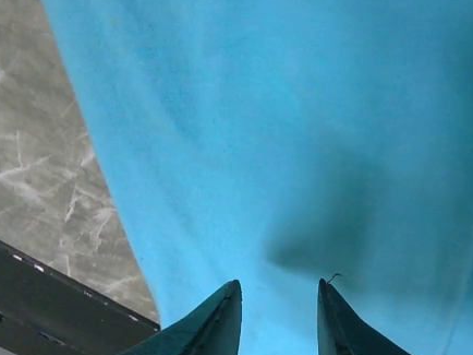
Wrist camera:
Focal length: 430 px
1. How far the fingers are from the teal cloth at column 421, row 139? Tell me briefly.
That's about 68 millimetres.
